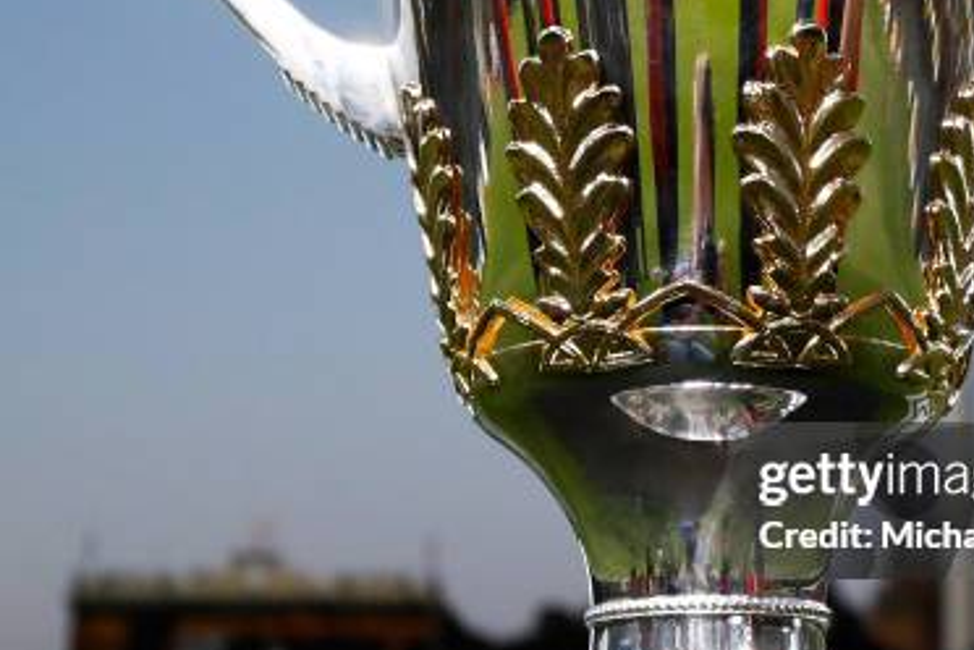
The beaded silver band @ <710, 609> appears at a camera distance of 1127 mm.
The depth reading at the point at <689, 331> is 1091 mm.
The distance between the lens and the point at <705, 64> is 1096 mm.
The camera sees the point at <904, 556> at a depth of 1240 mm.
